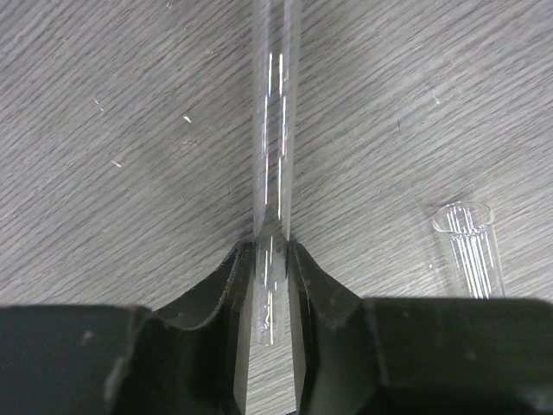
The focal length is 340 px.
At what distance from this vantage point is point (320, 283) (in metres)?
0.10

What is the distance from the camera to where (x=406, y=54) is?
0.380ft

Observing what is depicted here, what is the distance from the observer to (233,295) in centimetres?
8.8

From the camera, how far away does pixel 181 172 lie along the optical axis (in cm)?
13.5

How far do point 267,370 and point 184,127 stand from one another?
5.43 inches

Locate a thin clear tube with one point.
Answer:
[276,129]

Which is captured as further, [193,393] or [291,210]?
[291,210]

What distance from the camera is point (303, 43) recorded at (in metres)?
0.11

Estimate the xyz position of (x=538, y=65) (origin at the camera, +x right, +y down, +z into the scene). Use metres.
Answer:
(0.092, -0.051, 0.118)

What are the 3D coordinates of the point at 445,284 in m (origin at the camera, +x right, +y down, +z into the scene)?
(0.081, 0.036, 0.162)

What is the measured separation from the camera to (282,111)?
12.3 centimetres

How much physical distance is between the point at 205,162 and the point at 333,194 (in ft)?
0.17

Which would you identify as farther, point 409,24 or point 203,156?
point 203,156

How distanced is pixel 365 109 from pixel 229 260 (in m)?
0.07

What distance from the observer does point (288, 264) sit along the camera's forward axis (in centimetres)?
15.0

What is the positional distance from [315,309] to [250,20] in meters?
0.09

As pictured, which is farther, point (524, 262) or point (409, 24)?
point (524, 262)

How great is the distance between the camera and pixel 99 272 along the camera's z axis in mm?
157
